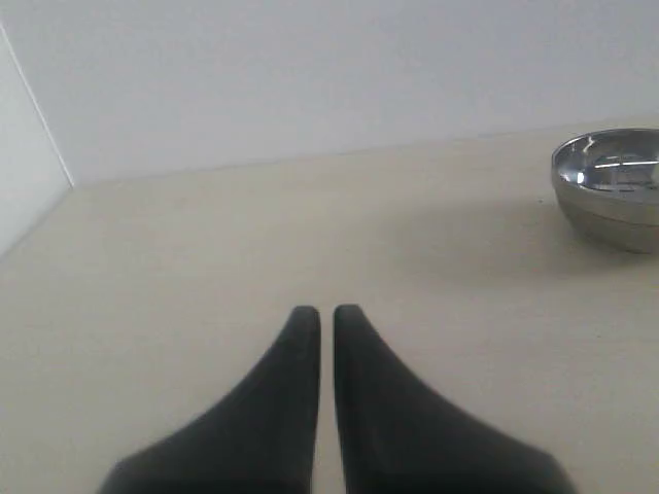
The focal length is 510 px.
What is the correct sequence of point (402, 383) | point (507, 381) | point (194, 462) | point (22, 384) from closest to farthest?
point (194, 462) < point (402, 383) < point (507, 381) < point (22, 384)

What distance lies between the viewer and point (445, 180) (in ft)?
1.910

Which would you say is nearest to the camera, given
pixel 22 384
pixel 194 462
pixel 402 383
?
pixel 194 462

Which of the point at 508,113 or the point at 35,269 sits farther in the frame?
the point at 508,113

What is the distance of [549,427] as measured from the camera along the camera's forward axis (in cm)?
30.1

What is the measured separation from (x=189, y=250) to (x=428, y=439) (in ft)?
1.674

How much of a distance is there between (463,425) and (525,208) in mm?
473

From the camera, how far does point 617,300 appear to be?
0.378 m

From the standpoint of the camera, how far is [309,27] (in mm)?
598

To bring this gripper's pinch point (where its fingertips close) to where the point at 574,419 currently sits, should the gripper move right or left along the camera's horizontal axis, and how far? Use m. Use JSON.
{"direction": "right", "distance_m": 0.144}

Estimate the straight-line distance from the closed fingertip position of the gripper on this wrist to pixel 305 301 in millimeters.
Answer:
323

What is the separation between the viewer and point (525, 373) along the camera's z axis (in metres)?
0.336

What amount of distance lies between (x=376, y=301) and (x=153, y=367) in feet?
0.608

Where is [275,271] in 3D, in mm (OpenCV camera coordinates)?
(-50, 45, 485)

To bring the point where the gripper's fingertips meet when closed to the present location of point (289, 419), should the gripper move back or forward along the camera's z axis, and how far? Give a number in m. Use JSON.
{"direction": "back", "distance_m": 0.051}

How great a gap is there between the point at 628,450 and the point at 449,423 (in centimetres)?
27.9

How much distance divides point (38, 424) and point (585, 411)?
0.372 metres

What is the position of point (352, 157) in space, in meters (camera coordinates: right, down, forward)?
(0.034, -0.089, 0.679)

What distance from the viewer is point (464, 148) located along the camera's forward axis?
645 millimetres

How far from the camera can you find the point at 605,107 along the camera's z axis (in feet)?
2.075

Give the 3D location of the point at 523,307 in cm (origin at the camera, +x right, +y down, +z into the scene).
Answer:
(14.9, 6.3, 38.8)

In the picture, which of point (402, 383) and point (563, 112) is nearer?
point (402, 383)

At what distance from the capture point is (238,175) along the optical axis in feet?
2.278

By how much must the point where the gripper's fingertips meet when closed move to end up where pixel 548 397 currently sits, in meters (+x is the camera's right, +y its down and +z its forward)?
(0.135, 0.076, 0.198)

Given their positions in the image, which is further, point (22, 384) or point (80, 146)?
point (80, 146)

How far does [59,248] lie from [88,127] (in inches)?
7.12

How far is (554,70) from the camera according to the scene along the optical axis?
611mm
